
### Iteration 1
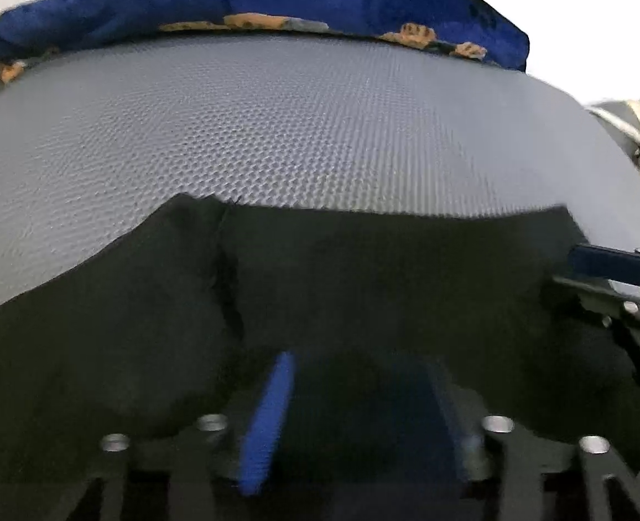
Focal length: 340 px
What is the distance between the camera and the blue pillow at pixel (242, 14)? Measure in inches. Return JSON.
{"estimate_in": 10.4}


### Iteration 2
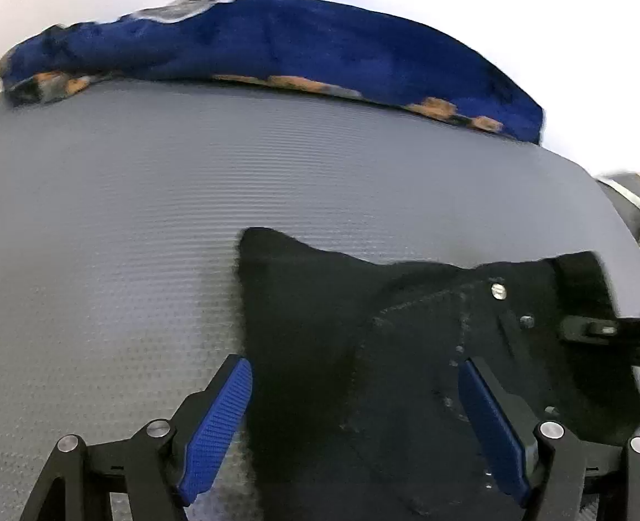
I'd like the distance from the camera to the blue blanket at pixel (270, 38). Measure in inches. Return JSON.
{"estimate_in": 12.2}

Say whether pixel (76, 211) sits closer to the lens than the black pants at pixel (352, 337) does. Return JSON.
{"estimate": false}

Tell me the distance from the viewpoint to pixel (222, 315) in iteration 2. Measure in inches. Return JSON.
{"estimate_in": 7.9}

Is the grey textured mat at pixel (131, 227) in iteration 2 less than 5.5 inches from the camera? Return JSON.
{"estimate": false}


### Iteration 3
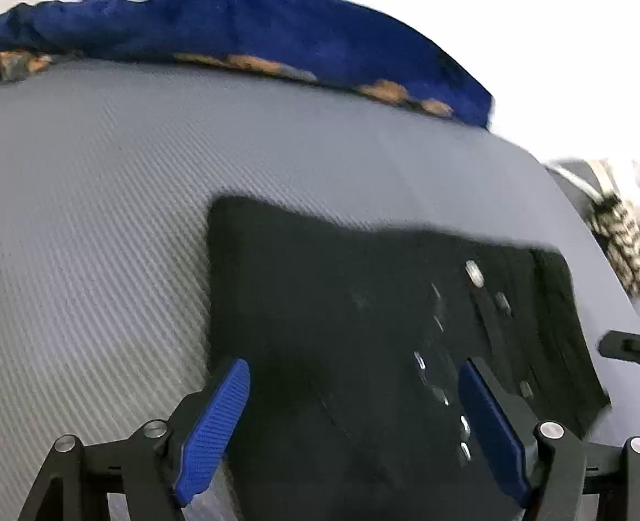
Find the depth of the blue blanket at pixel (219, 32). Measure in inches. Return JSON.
{"estimate_in": 11.9}


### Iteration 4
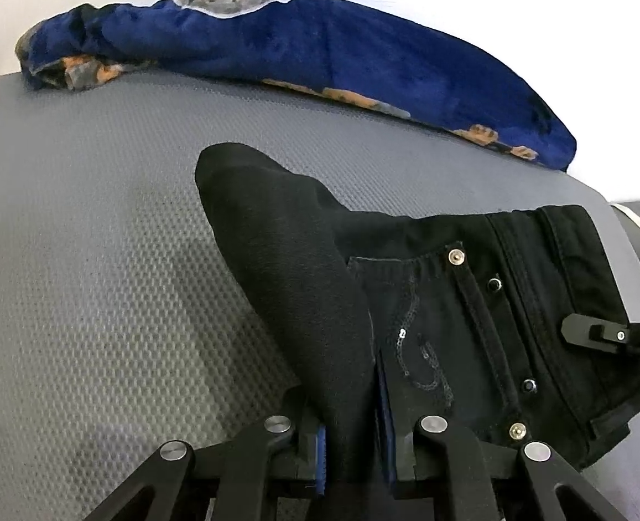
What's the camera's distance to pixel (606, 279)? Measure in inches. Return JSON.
{"estimate_in": 6.5}

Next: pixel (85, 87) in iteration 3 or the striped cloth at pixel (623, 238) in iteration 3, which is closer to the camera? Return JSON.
{"estimate": "pixel (85, 87) in iteration 3"}

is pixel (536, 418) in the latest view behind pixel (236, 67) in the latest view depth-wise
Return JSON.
{"estimate": false}

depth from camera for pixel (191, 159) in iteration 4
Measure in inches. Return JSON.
{"estimate_in": 10.4}

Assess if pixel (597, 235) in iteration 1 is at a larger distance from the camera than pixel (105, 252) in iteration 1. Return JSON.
{"estimate": true}

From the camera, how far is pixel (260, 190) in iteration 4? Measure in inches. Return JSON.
{"estimate_in": 5.6}

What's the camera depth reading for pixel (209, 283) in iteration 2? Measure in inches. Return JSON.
{"estimate_in": 8.3}

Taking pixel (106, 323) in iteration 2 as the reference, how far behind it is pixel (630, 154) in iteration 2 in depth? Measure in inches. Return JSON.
{"estimate_in": 17.2}

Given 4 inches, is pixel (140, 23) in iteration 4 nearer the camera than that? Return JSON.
{"estimate": false}

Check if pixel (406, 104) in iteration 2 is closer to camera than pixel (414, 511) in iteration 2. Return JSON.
{"estimate": false}

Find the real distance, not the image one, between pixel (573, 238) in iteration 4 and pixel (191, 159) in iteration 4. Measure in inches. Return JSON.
{"estimate_in": 11.7}

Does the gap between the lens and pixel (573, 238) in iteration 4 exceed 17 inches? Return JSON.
{"estimate": false}

